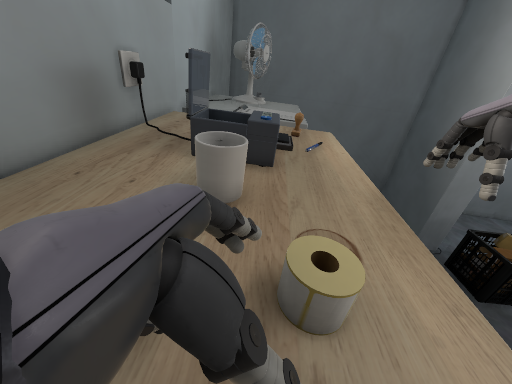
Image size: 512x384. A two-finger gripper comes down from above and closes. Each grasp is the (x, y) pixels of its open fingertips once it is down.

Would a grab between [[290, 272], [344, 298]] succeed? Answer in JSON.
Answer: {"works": false, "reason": "too_narrow"}

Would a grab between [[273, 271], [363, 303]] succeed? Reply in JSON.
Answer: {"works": true}

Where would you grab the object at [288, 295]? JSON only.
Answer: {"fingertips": [[273, 263], [366, 308]]}

